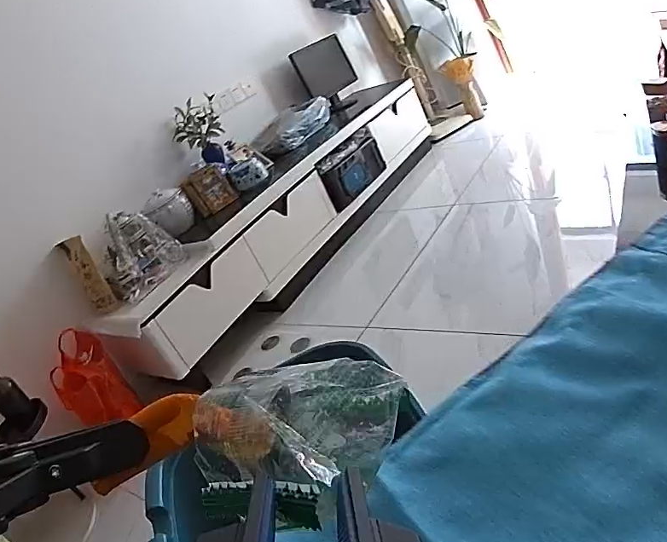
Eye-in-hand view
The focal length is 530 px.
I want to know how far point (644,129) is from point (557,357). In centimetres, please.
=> approx 130.3 centimetres
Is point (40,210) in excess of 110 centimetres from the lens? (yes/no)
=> Yes.
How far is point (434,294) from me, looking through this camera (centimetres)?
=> Looks like 167.3 centimetres.
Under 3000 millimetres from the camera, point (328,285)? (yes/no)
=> Yes.
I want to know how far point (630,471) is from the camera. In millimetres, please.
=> Estimated at 163 millimetres.
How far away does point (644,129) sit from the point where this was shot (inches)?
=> 47.5 inches or so.
